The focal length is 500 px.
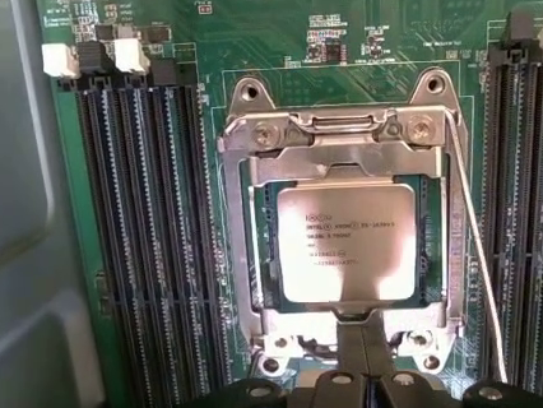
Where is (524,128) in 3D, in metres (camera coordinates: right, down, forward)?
(0.075, -0.022, 0.142)

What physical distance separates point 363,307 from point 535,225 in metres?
0.06

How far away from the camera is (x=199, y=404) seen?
0.10m

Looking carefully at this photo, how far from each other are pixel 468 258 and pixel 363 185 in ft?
0.14

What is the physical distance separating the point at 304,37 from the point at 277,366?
0.11 meters

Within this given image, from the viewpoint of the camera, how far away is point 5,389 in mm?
147

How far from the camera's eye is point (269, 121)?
151 millimetres

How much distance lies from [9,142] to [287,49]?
84 mm

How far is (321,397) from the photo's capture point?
101 mm

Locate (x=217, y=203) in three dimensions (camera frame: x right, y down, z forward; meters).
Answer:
(-0.017, 0.000, 0.163)

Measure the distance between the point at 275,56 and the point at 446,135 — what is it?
0.06m

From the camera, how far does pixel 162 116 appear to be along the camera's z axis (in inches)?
6.10

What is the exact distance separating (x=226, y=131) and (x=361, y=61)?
46mm

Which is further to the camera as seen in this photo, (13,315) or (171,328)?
(171,328)

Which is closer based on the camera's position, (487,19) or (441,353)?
(487,19)

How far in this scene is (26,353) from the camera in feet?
0.51

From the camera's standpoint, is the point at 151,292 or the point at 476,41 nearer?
the point at 476,41

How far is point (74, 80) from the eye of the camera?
0.480 ft

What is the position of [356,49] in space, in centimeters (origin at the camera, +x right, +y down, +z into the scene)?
(2.5, -4.6, 14.7)

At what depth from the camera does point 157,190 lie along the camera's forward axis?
16.2 centimetres

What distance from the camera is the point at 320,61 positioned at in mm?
149
